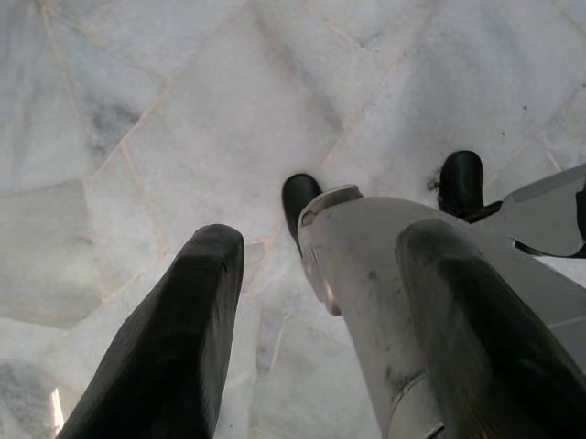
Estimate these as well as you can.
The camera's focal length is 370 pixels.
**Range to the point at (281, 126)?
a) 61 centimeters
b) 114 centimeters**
a

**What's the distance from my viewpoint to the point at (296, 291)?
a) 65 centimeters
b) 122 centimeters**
a

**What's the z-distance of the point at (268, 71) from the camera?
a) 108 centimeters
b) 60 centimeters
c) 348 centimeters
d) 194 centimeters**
b

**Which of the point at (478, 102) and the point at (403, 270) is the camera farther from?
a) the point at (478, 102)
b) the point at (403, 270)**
a

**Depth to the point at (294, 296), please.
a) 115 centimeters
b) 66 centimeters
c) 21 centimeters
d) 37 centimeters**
b

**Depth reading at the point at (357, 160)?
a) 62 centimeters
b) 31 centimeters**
a

